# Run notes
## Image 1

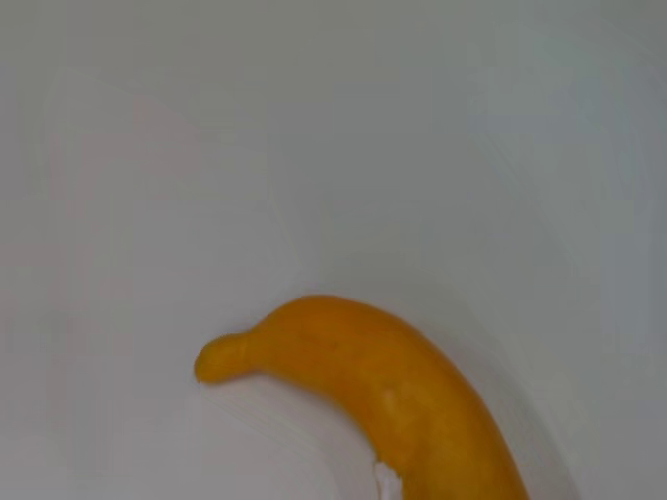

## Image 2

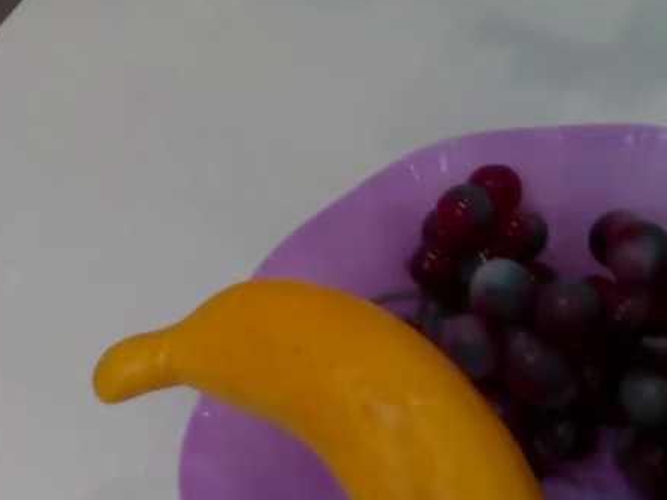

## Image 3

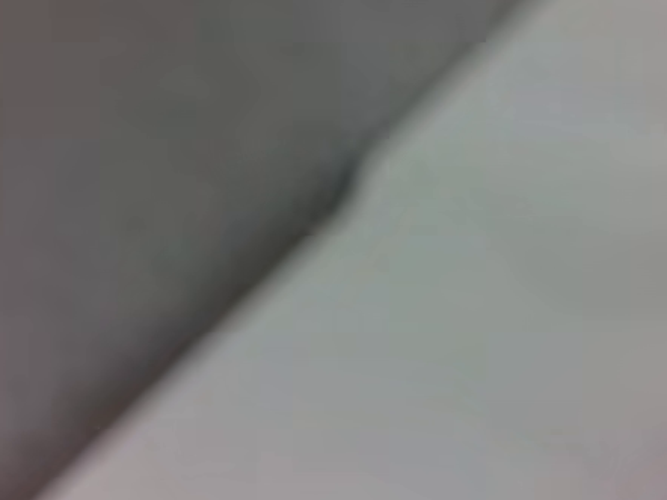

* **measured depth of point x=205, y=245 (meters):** 0.585
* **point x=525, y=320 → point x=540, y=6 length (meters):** 0.292
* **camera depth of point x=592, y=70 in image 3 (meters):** 0.583
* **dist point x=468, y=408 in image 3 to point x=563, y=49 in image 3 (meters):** 0.282
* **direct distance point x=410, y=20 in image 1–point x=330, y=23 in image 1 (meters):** 0.037
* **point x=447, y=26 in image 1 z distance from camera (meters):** 0.281
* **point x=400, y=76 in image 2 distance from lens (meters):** 0.381
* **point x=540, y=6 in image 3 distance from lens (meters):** 0.662
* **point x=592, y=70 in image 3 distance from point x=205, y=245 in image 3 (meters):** 0.266
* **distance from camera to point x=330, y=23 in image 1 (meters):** 0.299
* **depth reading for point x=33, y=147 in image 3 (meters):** 0.504
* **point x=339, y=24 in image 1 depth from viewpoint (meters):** 0.297
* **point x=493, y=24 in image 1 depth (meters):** 0.275
